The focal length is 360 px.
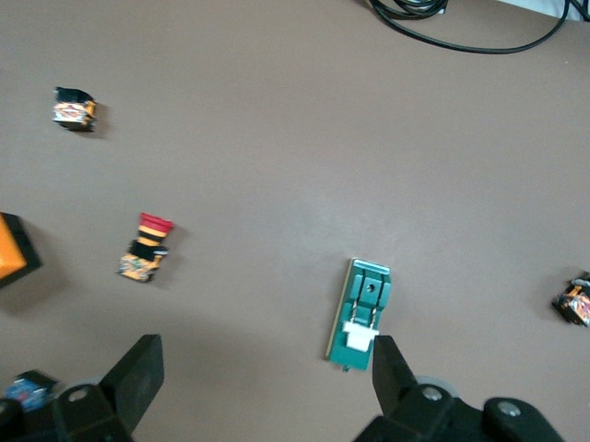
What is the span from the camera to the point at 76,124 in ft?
1.377

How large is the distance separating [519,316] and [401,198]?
0.204m

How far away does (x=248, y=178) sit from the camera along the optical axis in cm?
44.1

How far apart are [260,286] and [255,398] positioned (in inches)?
5.01

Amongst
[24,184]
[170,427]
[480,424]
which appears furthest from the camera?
[24,184]

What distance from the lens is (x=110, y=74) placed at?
450 millimetres

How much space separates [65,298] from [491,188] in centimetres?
53.7

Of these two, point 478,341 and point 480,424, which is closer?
point 480,424

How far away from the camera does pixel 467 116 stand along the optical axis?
46.4 cm

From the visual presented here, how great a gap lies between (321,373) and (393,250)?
169 mm

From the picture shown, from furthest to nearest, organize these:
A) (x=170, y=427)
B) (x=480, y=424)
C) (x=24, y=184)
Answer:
(x=24, y=184) > (x=170, y=427) > (x=480, y=424)

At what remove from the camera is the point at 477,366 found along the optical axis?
1.393ft

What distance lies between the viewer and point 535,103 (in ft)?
1.542

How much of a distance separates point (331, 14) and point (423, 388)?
492 millimetres

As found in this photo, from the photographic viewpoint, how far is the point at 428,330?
1.403ft

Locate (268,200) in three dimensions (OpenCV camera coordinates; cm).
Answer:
(-3.5, -3.0, 43.9)

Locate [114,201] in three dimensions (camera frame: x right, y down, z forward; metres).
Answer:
(-0.222, -0.029, 0.431)

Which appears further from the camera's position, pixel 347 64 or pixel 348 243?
pixel 347 64

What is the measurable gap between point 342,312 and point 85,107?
0.384 m

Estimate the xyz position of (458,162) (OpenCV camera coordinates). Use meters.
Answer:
(0.206, -0.080, 0.456)

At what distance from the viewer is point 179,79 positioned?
45.3 cm

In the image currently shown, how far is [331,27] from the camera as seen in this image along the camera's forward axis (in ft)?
1.545

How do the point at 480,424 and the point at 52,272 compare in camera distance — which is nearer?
the point at 480,424
